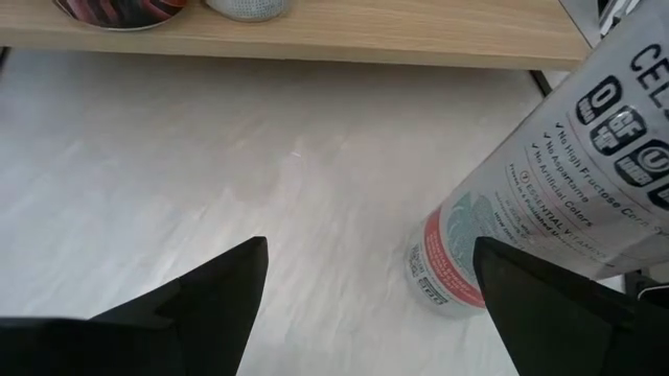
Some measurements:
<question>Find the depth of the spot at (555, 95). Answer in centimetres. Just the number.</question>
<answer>10.0</answer>
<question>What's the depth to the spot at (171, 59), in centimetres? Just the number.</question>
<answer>22.9</answer>
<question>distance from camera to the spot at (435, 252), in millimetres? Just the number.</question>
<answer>155</answer>
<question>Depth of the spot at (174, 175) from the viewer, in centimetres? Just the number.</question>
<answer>19.1</answer>
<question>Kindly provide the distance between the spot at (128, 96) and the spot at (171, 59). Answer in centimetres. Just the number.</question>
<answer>4.1</answer>
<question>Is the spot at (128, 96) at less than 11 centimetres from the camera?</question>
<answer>No</answer>
